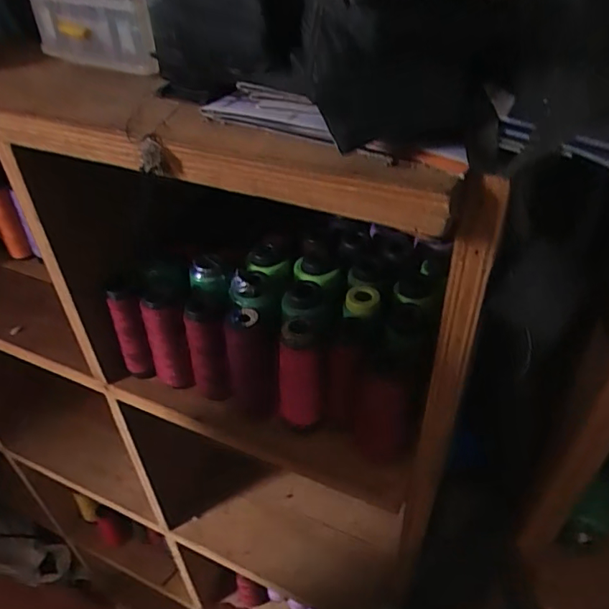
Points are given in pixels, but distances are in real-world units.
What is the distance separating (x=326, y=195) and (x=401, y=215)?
41 millimetres

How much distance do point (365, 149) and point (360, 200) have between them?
0.03 m

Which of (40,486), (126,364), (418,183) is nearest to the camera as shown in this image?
(418,183)

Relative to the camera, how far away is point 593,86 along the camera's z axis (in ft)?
0.87

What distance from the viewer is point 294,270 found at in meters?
0.50

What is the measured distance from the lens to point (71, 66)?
401 mm

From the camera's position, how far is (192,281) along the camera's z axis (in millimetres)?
498

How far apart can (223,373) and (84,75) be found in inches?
10.69

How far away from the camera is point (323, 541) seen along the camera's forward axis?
71.0 centimetres

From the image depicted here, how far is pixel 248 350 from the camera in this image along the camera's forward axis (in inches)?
17.76

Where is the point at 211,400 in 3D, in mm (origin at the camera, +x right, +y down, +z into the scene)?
(-94, 97, 520)

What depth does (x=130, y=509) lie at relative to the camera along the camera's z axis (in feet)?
2.52

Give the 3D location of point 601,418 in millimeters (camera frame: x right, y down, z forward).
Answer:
(183, 70, 317)

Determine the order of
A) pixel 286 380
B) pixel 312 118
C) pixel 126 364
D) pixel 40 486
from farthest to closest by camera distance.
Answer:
pixel 40 486 > pixel 126 364 > pixel 286 380 > pixel 312 118

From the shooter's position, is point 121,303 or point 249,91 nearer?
point 249,91

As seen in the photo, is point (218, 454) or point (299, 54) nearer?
point (299, 54)

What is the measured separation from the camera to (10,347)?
0.59 m

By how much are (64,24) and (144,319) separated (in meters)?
0.24

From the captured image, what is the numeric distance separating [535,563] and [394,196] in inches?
13.48

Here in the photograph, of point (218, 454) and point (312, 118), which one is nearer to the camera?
point (312, 118)

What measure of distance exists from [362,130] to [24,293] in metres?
0.56

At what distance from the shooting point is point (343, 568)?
673 mm

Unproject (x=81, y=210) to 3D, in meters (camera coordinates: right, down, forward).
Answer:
(-0.195, -0.082, 0.449)
